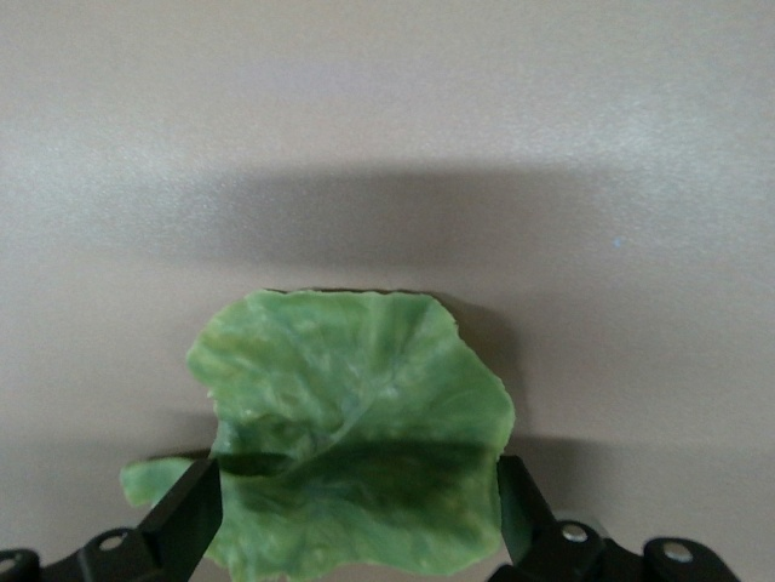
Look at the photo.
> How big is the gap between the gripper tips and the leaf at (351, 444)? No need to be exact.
The fingertips are 1 centimetre from the leaf at (351, 444).
